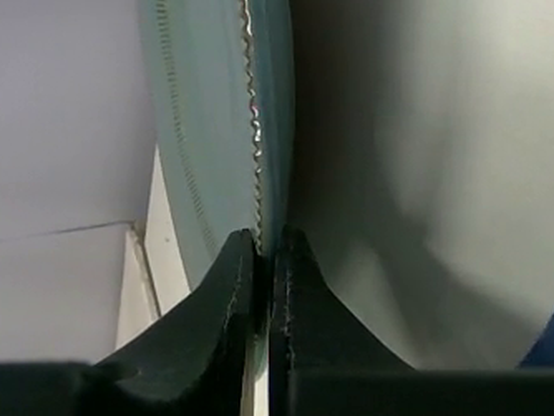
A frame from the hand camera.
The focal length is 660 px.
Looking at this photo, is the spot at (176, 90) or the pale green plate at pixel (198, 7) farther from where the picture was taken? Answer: The spot at (176, 90).
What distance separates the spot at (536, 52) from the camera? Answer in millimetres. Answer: About 98 mm.
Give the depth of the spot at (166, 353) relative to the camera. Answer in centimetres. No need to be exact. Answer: About 8 cm.
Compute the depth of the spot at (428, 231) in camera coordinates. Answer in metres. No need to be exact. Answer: About 0.13 m.
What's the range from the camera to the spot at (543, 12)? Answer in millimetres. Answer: About 95 mm.
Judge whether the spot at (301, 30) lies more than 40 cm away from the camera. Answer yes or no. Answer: No.
